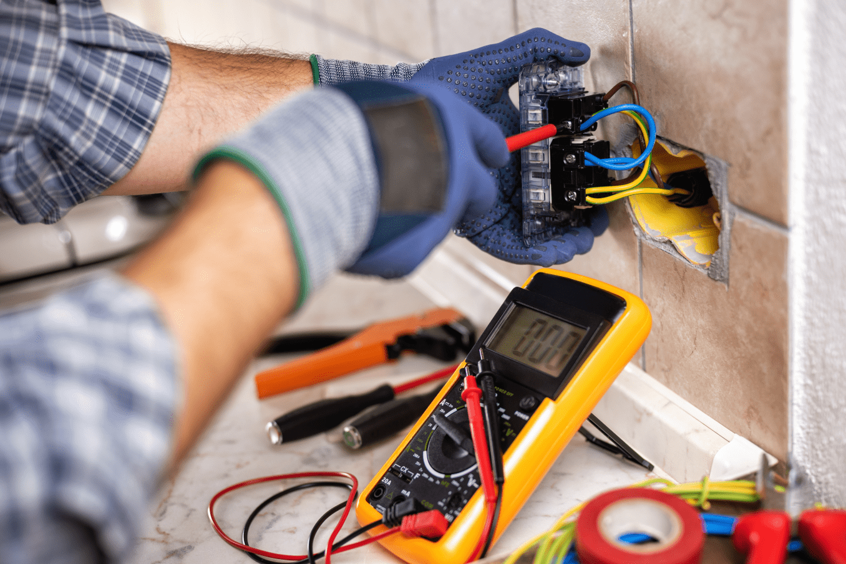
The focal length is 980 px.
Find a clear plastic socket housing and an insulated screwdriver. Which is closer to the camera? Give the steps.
Clear plastic socket housing: at (538, 152), depth ≈ 67.3 cm
Insulated screwdriver: at (337, 409), depth ≈ 75.6 cm
Depths: 67.3 < 75.6
Closer: clear plastic socket housing
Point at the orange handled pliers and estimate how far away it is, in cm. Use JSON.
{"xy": [374, 350], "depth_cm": 86.5}
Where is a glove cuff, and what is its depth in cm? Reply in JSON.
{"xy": [314, 178], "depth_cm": 48.3}
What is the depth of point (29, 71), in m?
0.613
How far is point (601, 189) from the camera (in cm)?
64.9
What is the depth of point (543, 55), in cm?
64.8
